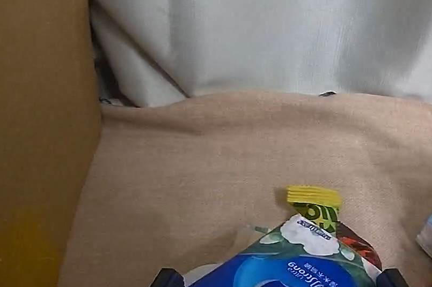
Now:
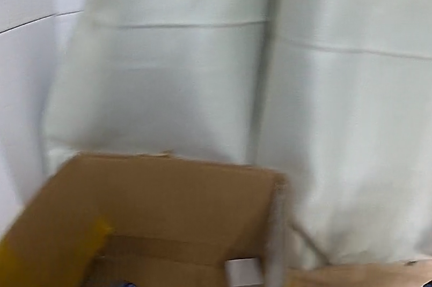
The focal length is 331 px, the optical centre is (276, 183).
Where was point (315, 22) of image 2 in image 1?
out of view
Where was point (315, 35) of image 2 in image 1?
out of view
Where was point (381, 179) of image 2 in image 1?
out of view
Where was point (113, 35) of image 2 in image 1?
out of view
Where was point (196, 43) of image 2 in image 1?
out of view
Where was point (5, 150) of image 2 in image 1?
out of view
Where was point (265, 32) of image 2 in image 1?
out of view
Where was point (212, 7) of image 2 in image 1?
out of view
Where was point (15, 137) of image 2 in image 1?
out of view
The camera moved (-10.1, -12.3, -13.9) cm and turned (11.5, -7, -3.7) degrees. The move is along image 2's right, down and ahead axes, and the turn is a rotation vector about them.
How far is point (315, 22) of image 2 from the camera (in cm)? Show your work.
In image 1: out of view, so can't triangulate
Estimated depth ≈ 23.0 cm
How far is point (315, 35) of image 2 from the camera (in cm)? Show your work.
In image 1: out of view, so can't triangulate
Estimated depth ≈ 23.5 cm
